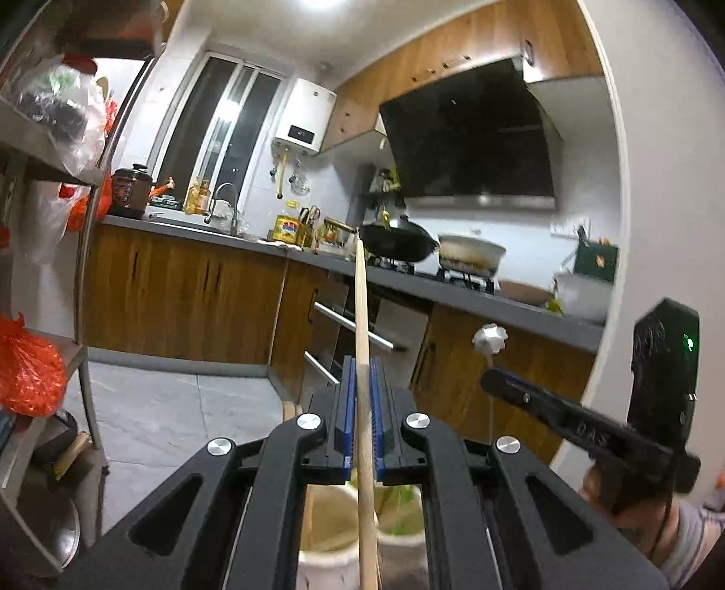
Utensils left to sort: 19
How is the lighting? The room is lit by a bright ceiling light, and it looks dark outside the window.
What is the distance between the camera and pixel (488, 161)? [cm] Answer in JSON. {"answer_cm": 104}
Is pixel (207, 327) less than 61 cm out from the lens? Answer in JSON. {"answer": false}
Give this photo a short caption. Gripper at work in a home kitchen
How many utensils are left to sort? There are 19 utensils left to sort.
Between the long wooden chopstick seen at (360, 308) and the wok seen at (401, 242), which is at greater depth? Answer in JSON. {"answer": "wok"}
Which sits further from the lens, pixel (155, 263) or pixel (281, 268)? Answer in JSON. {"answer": "pixel (281, 268)"}
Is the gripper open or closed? Closed on a thin wooden stick
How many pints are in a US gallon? 8 pints
